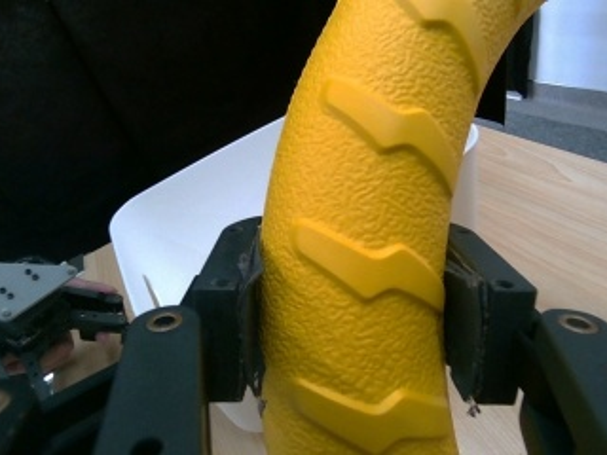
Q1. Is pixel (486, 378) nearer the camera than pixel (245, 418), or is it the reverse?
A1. Pixel (486, 378).

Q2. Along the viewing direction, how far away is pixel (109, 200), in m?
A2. 1.324 m.

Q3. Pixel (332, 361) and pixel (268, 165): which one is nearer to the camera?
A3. Pixel (332, 361).

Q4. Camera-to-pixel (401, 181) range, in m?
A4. 0.075 m.

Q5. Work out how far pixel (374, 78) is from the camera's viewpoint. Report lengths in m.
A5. 0.074 m.

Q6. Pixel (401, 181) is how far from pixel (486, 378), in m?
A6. 0.040 m.

